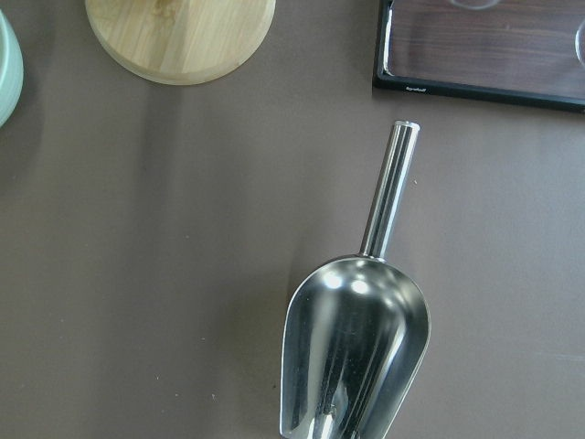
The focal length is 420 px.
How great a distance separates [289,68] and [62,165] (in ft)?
0.63

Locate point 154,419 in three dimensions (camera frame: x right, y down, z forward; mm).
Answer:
(-102, 149, 312)

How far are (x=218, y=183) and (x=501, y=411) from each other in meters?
0.28

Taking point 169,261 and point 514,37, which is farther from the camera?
point 514,37

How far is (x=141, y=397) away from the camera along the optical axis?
31.3 cm

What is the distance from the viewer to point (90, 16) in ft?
1.07

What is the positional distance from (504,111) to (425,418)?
0.816ft

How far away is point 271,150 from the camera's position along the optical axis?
0.33 metres

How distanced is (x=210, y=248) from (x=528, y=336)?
0.835 ft

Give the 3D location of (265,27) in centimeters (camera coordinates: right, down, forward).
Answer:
(-2.2, -15.2, 33.7)

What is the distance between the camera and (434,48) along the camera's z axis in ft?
1.12

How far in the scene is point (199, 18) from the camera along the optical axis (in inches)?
12.94

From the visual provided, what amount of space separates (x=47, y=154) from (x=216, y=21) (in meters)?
0.17

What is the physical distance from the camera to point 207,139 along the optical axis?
33.2 cm

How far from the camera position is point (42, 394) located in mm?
310

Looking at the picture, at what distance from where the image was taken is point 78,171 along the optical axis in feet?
1.07

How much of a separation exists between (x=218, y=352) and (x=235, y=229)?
0.307 ft

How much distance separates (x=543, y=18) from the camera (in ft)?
1.14

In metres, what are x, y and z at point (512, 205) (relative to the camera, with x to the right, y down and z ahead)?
(0.173, -0.010, 0.335)
